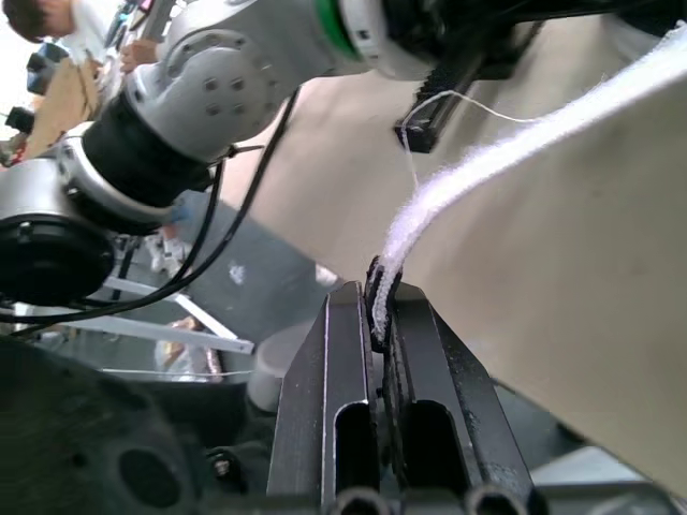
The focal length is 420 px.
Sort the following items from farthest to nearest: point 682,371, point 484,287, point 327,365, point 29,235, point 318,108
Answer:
1. point 318,108
2. point 29,235
3. point 484,287
4. point 682,371
5. point 327,365

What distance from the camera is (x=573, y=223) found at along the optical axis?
0.13m

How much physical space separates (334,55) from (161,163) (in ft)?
0.32

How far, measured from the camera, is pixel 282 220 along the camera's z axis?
0.808 feet

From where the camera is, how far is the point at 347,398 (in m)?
0.06

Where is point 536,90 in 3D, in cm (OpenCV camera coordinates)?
(7.2, -6.3, 15.4)

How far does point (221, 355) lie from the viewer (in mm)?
1394

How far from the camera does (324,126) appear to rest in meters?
0.24

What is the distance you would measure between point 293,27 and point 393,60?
48 millimetres

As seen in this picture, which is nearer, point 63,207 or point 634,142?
point 634,142

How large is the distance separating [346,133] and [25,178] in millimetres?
166

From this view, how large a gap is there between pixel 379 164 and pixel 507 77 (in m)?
0.07

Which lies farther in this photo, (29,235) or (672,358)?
(29,235)

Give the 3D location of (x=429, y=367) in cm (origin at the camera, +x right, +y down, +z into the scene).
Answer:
(1.4, 1.7, 6.7)

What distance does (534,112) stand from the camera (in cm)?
15.2

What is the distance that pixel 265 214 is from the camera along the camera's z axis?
26.1 centimetres

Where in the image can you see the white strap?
(506, 149)

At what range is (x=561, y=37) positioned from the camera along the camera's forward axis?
5.97 inches
